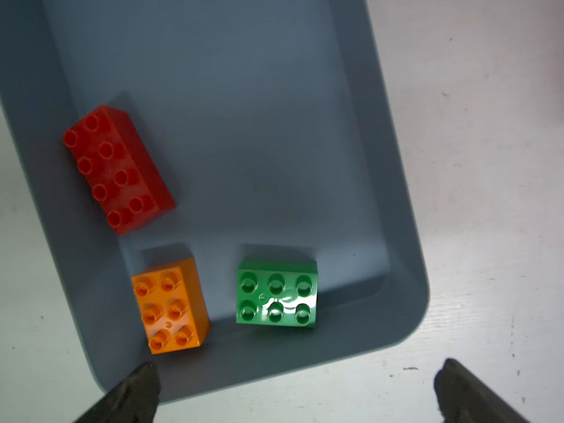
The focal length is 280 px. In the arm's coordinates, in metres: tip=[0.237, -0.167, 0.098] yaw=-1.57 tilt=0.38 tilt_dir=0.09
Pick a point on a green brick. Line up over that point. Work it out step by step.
Green brick: at (278, 287)
Spot straight below the gripper: (304, 296)
Offset right in the picture ≈ -0.016 m
Offset up in the picture ≈ 0.004 m
Picture right, in the arm's axes = (cos(yaw), sin(yaw)) = (cos(-1.57), sin(-1.57)) = (0.001, -1.000)
Picture up, in the arm's axes = (-sin(yaw), cos(yaw)) = (1.000, 0.001)
Move = offset right × picture right + offset up × picture up = -0.016 × (0.001, -1.000) + 0.004 × (1.000, 0.001) = (0.004, 0.016) m
Goal = tip + move = (0.237, -0.167) + (0.004, 0.016) = (0.241, -0.151) m
Length of the move = √(0.004² + 0.016²) = 0.016 m
Lined up before moving (within 0.02 m)? 0.016 < 0.02, so yes
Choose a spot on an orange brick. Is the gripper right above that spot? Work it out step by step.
Orange brick: at (168, 294)
Spot straight below the gripper: (304, 296)
Offset right in the picture ≈ -0.082 m
Offset up in the picture ≈ -0.001 m
Picture right, in the arm's axes = (cos(yaw), sin(yaw)) = (cos(-1.57), sin(-1.57)) = (0.001, -1.000)
Picture up, in the arm's axes = (-sin(yaw), cos(yaw)) = (1.000, 0.001)
Move = offset right × picture right + offset up × picture up = -0.082 × (0.001, -1.000) + (-0.001) × (1.000, 0.001) = (-0.001, 0.082) m
Goal = tip + move = (0.237, -0.167) + (-0.001, 0.082) = (0.236, -0.085) m
Length of the move = √((-0.001)² + 0.082²) = 0.082 m
Lined up (within 0.02 m)? 0.082 ≥ 0.02, so no
